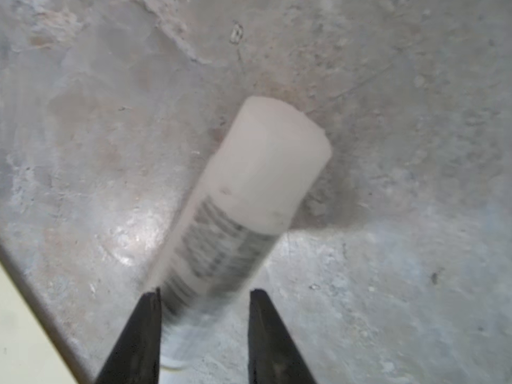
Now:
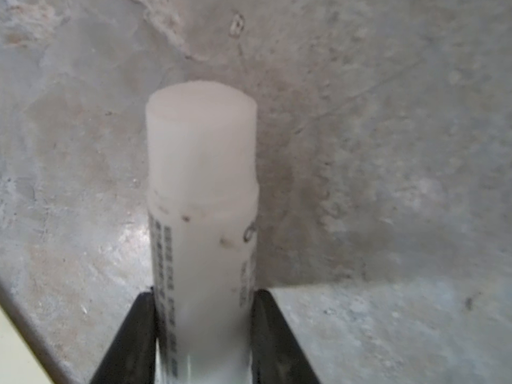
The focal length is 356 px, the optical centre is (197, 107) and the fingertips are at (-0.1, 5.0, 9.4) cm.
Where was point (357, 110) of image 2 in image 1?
[338, 108]
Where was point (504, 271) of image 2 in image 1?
[463, 249]
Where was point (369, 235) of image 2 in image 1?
[348, 218]
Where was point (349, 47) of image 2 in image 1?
[332, 54]
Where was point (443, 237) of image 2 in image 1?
[411, 219]
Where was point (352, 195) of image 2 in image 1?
[334, 183]
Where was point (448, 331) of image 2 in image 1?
[417, 303]
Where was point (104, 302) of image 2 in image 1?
[111, 281]
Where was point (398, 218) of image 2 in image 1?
[373, 203]
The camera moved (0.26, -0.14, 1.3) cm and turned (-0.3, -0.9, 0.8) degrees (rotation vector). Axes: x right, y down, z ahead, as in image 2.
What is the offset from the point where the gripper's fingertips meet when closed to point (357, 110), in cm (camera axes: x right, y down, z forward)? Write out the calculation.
Same point in image 1: (338, 108)
Lens distortion: small, but non-square pixels can throw off triangulation
Depth by eye ~ 8.2 cm
Right of the camera = (x - centre x) * depth / focal length = (357 - 197) * 8.2 / 356 = 3.7 cm
Down from the camera = (y - centre y) * depth / focal length = (110 - 107) * 8.2 / 356 = 0.1 cm
Offset = (right, down, depth) - fingertips = (3.7, 0.1, 8.2) - (-0.1, 5.0, 9.4) = (3.8, -4.9, -1.2) cm
Between the fingers? no
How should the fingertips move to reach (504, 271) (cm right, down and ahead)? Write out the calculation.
Same point in image 1: (463, 249)
Lens distortion: small
Corrected for the turn = (463, 249) rotated by (0.3, 0.9, -0.8) degrees = (473, 245)
Shift in x = 473 - 504 = -31 px
Pixels from centre = 473 - 197 = 276 px
Depth = (focal length * move right - pixels from centre * move ahead) / shift = (356 * 0.26 - 276 * 1.3) / (-31) = (92.56 - 358.8) / (-31) = -266.24 / (-31) = 8.6 cm
Right of the camera ~ 7.4 cm
Down from the camera ~ 3.7 cm
Offset = (right, down, depth) - fingertips = (7.4, 3.7, 8.6) - (-0.1, 5.0, 9.4) = (7.5, -1.3, -0.8) cm
Between the fingers? no
